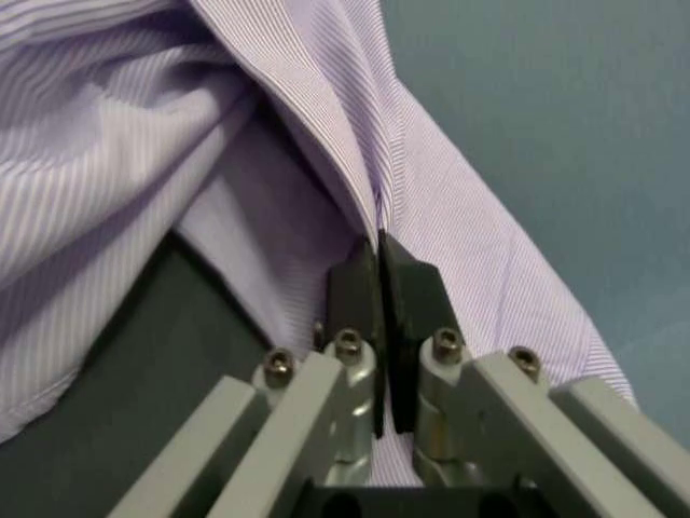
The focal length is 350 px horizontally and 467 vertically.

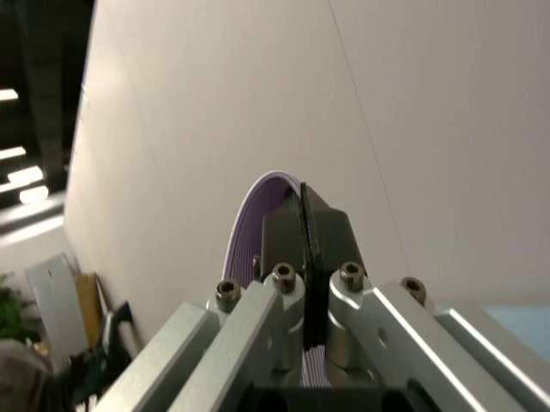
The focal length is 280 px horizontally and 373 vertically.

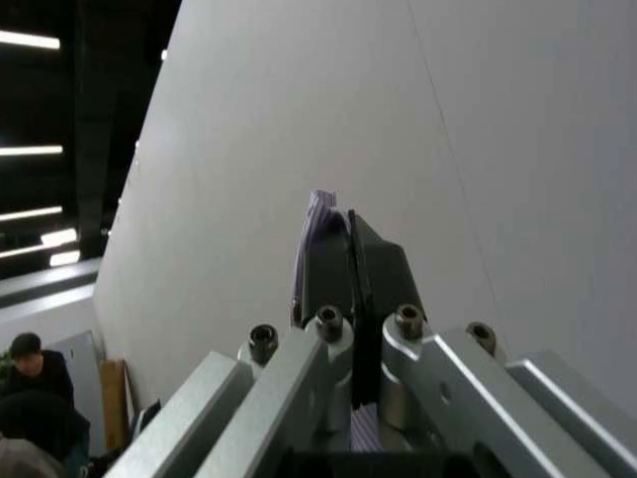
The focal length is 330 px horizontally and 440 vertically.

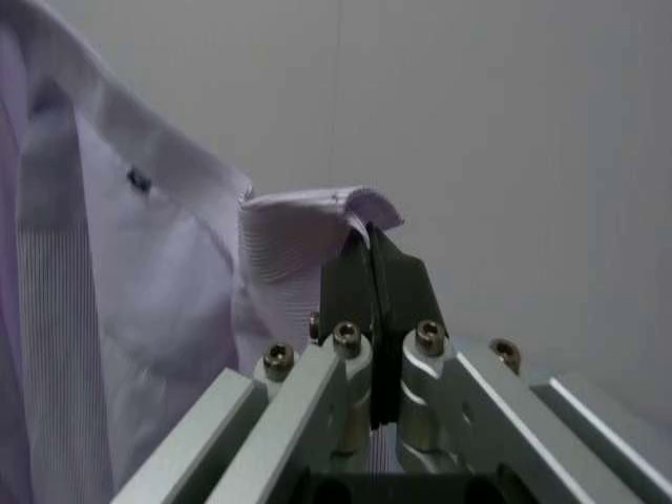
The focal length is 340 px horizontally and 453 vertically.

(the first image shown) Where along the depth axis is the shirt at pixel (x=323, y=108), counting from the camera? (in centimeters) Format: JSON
{"result_cm": 13.4}
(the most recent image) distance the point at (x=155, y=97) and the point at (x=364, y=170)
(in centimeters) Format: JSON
{"result_cm": 56.4}
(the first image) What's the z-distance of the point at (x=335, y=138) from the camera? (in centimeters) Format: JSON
{"result_cm": 13.2}
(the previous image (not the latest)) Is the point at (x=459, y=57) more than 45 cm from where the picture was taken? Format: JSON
{"result": true}
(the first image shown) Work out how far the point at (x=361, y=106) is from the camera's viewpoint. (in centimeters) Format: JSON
{"result_cm": 15.1}
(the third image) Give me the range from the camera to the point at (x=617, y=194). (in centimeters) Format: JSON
{"result_cm": 43.0}
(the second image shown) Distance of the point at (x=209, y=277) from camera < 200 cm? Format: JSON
{"result": true}
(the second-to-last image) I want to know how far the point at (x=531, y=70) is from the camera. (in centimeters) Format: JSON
{"result_cm": 49.4}
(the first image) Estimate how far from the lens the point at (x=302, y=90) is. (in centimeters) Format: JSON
{"result_cm": 13.1}
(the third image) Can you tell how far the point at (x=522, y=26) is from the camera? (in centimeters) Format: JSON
{"result_cm": 50.4}
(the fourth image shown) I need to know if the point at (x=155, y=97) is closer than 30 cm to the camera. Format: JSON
{"result": false}
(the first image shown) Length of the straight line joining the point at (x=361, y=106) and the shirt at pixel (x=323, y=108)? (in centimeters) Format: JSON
{"result_cm": 2.4}
